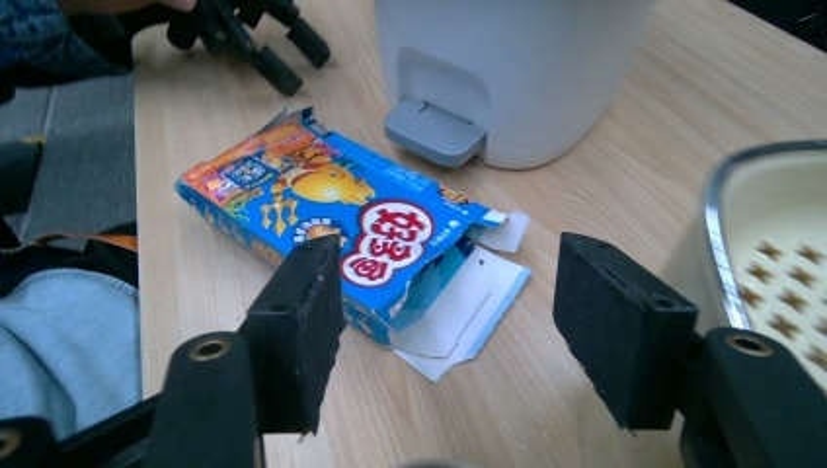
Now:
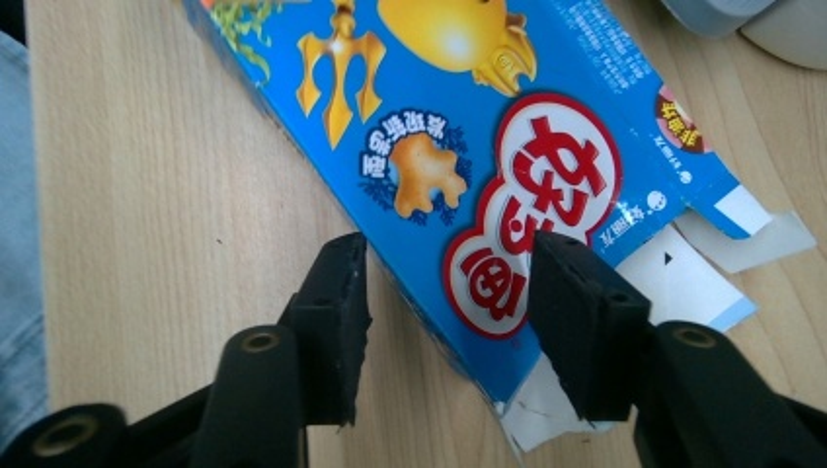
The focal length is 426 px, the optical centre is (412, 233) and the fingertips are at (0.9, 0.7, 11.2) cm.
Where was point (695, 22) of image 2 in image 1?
[444, 161]
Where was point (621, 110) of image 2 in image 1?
[422, 197]
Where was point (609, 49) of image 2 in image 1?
[408, 179]
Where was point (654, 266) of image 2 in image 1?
[476, 268]
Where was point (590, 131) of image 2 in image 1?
[410, 208]
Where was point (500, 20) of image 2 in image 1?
[351, 181]
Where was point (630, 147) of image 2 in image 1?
[433, 209]
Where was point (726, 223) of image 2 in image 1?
[489, 223]
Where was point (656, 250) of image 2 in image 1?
[474, 259]
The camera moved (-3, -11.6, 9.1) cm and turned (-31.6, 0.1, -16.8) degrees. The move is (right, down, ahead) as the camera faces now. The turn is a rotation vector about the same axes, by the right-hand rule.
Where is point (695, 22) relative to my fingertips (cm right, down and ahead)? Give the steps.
Match in image 1: (444, 161)
Lens distortion: small
With the camera's turn undone = (444, 161) rotated by (31.6, -0.1, 16.8) degrees = (520, -117)
Shift in x = 520 - 695 = -175 px
Pixels from centre = 520 - 412 = 108 px
Depth = (focal length * move right - pixels from centre * move ahead) / shift = (426 * (-3) - 108 * 9.1) / (-175) = (-1278 - 982.8) / (-175) = -2260.8 / (-175) = 12.9 cm
Right of the camera ~ 8.7 cm
Down from the camera ~ -6.5 cm
From the fingertips = (right, down, depth) - fingertips = (8.7, -6.5, 12.9) - (0.9, 0.7, 11.2) = (7.8, -7.2, 1.7) cm
If I closed now, would that point be between the fingertips? no
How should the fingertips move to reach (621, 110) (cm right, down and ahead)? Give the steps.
Match in image 1: (422, 197)
Lens distortion: small
With the camera's turn undone = (422, 197) rotated by (31.6, -0.1, 16.8) degrees = (476, -71)
Shift in y = -71 - 110 = -181 px
Pixels from centre = -71 - 233 = -304 px
Depth = (focal length * move down - pixels from centre * move ahead) / shift = (426 * (-11.6) - (-304) * 9.1) / (-181) = (-4941.6 - (-2766.4)) / (-181) = -2175.2 / (-181) = 12.0 cm
Right of the camera = (x - centre x) * depth / focal length = (621 - 412) * 12.0 / 426 = 5.9 cm
Down from the camera = (y - centre y) * depth / focal length = (110 - 233) * 12.0 / 426 = -3.5 cm
From the fingertips = (right, down, depth) - fingertips = (5.9, -3.5, 12.0) - (0.9, 0.7, 11.2) = (5.0, -4.2, 0.8) cm
If I closed now, would that point be between the fingertips? no
